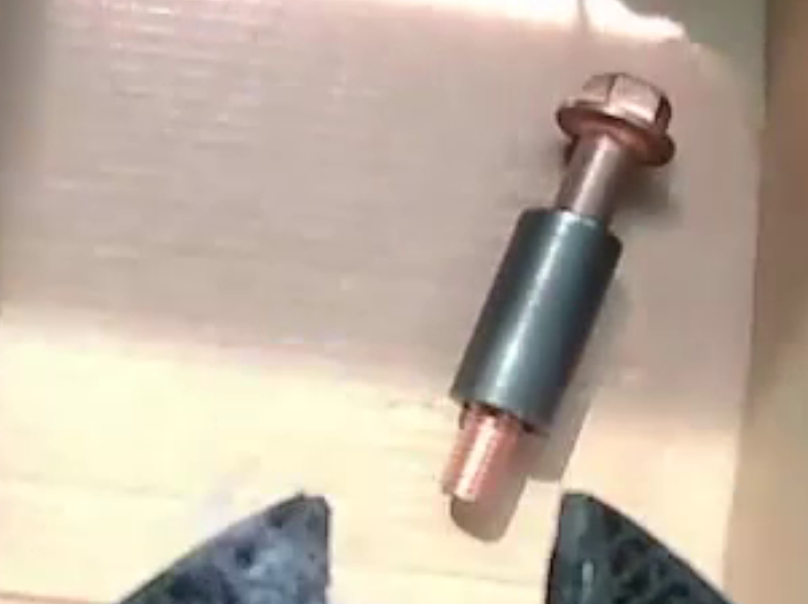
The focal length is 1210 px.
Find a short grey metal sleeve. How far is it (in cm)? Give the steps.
Pixel: (559, 261)
Edge pixels: (500, 410), (578, 216)
Apparent size = sqrt((578 - 500)^2 + (410 - 216)^2) = 209 px
Physical size ≈ 3.3 cm
Distance = focal length * physical size / apparent size = 1210 * 3.3 / 209 = 19.1 cm
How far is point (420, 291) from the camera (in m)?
0.207
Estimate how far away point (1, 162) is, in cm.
21.0
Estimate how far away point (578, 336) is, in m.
0.192
